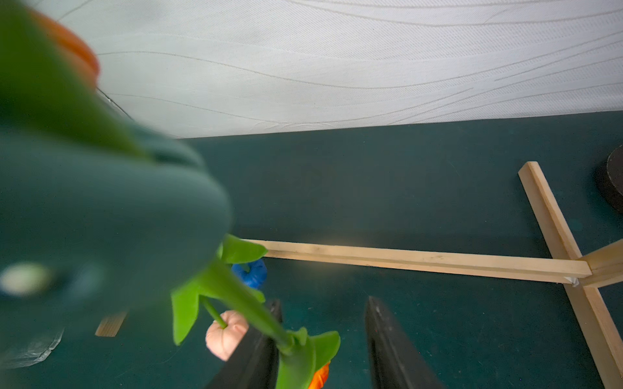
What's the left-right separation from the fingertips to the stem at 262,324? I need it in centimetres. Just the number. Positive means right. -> -1.8
